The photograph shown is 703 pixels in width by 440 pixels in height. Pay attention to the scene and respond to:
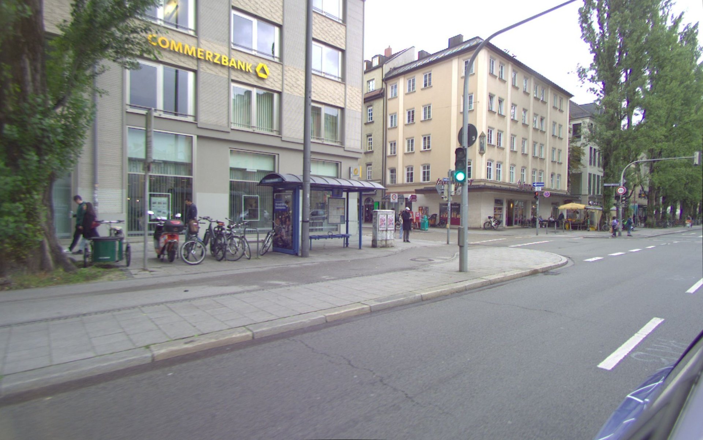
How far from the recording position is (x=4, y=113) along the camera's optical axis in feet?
21.7

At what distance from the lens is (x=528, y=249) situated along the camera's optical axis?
15.7 meters

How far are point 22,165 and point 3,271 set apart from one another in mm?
2015

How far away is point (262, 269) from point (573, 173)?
51456 millimetres

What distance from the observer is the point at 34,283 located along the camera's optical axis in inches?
264

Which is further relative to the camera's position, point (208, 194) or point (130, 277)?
point (208, 194)

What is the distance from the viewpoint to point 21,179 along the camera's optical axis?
6.74 m

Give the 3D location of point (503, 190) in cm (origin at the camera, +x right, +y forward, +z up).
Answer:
(1361, 3166, 216)

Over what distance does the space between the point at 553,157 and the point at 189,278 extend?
1757 inches

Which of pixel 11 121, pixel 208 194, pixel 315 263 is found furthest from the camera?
pixel 208 194

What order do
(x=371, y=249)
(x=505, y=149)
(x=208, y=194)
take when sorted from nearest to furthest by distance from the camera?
(x=371, y=249) → (x=208, y=194) → (x=505, y=149)

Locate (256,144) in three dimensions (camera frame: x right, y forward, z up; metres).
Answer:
(-4.53, 18.22, 3.44)

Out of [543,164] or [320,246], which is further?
[543,164]

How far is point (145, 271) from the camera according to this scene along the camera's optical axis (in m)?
8.06

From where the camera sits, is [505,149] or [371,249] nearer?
[371,249]

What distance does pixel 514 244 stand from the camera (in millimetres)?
18724

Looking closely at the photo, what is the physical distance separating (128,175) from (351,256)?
12207 millimetres

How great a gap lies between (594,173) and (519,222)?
930 inches

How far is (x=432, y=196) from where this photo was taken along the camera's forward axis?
36210mm

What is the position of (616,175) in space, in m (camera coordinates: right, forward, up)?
(24.55, 33.12, 3.53)

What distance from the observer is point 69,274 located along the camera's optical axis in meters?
7.24

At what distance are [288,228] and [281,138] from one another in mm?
8195

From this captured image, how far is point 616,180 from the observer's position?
1301 inches
